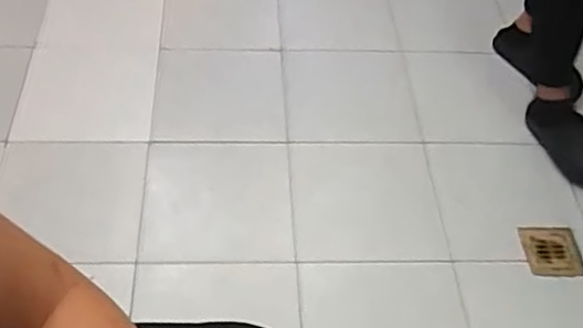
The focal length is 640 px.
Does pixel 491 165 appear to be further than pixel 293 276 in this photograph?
Yes

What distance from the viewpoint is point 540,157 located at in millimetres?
1476

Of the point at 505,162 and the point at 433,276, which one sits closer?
the point at 433,276

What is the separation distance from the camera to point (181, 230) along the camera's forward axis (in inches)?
51.34

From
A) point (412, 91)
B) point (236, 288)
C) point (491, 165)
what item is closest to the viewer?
point (236, 288)

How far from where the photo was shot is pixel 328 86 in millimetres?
1622

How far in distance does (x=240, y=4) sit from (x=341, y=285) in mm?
943

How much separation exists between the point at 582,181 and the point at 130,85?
3.639 ft

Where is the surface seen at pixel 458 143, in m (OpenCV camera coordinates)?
(0.382, -0.048, 1.483)

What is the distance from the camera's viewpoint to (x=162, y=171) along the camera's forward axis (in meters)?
1.355

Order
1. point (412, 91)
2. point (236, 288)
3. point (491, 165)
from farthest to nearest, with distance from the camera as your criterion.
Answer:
point (412, 91) → point (491, 165) → point (236, 288)

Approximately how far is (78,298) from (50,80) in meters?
1.446

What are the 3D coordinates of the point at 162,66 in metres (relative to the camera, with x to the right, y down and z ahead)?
(-0.332, -0.250, 1.645)

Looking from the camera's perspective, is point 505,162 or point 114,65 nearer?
point 505,162

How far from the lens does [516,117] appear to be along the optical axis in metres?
1.538

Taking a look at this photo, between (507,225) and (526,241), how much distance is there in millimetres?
47

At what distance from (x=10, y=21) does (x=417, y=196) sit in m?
1.211

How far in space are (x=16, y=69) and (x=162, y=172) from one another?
586 mm

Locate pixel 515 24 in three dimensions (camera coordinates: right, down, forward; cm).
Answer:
(56.2, -35.0, 163.9)

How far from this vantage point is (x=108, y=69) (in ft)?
5.472

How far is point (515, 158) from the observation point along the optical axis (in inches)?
57.72

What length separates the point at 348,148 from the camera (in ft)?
4.650

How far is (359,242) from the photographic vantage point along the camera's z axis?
127.7 centimetres
